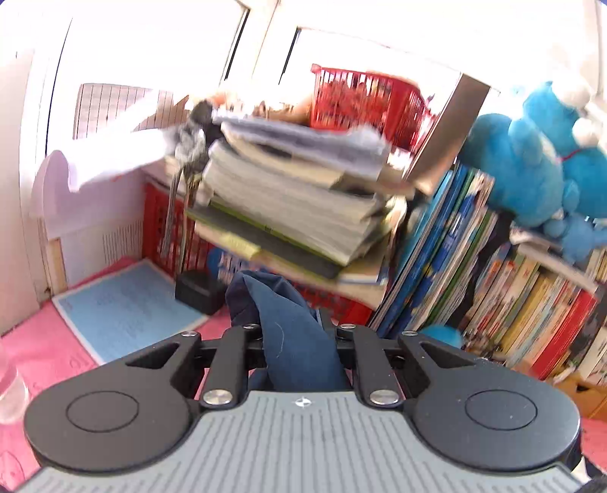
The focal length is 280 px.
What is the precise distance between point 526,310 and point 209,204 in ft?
1.681

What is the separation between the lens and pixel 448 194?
11.96 inches

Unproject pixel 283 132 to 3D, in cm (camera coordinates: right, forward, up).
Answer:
(-2.1, 29.5, 12.6)

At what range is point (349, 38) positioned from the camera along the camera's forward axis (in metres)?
0.466

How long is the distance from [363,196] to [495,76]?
1.345ft

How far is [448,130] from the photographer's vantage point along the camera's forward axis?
0.283m

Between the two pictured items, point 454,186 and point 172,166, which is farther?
point 172,166

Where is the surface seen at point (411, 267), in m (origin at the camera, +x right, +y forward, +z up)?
(0.138, 0.343, -0.027)

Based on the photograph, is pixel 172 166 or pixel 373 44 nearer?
pixel 172 166

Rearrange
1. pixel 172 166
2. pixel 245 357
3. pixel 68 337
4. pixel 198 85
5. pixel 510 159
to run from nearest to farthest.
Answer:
pixel 245 357 < pixel 68 337 < pixel 510 159 < pixel 172 166 < pixel 198 85

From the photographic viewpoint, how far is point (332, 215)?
0.286 metres

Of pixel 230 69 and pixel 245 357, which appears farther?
pixel 230 69

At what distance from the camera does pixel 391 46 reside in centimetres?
43.5

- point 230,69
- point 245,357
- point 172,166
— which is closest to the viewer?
point 245,357

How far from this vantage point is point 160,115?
0.372m

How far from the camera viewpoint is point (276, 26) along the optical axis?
490 millimetres

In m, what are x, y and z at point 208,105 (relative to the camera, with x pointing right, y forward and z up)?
(-0.148, 0.391, 0.222)

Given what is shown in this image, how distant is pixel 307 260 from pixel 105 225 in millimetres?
295

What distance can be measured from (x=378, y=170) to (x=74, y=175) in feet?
1.053

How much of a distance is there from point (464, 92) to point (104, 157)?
415mm

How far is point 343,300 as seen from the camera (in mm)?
358

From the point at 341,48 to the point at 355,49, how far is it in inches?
1.21

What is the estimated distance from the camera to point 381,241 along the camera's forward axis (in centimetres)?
33.9
